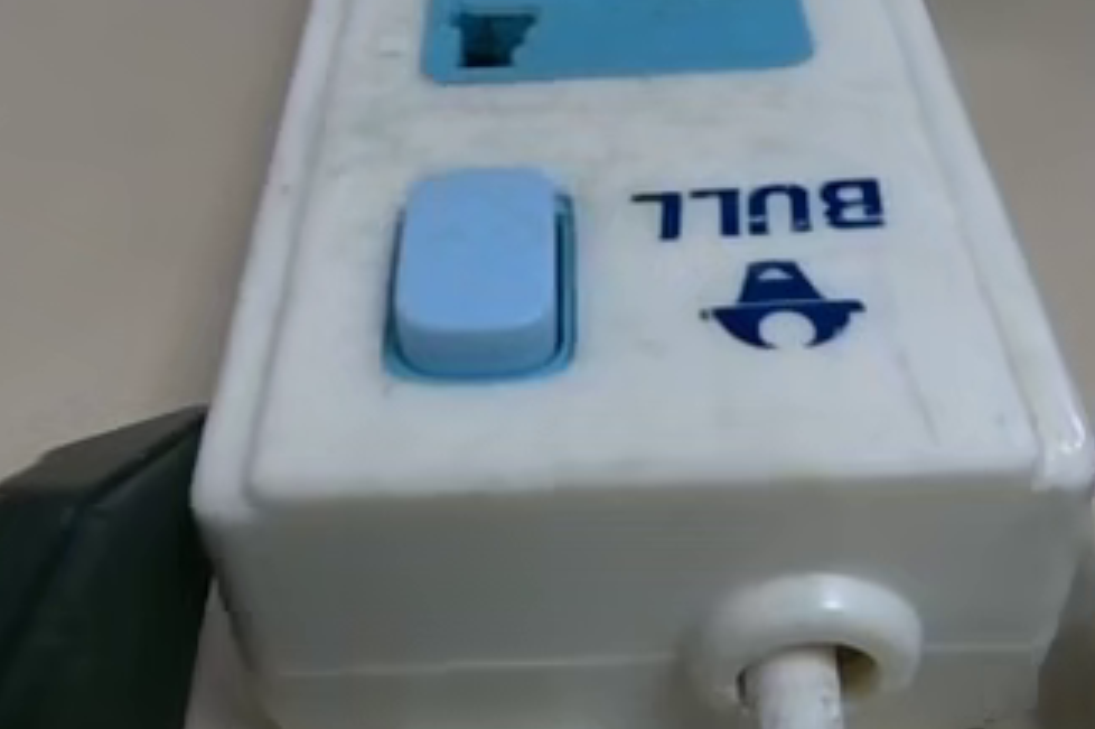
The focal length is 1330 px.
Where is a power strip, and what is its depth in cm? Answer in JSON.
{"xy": [646, 374], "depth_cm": 8.7}
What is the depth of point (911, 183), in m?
0.10
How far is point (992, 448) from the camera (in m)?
0.08
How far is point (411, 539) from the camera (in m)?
0.08
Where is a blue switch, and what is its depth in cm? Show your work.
Location: (482, 233)
Opposite edges: (394, 273), (569, 273)
Apparent size = 569 - 394 = 175 px
Real size ≈ 1.2 cm
Depth = focal length * real size / apparent size = 1330 * 1.2 / 175 = 9.1 cm
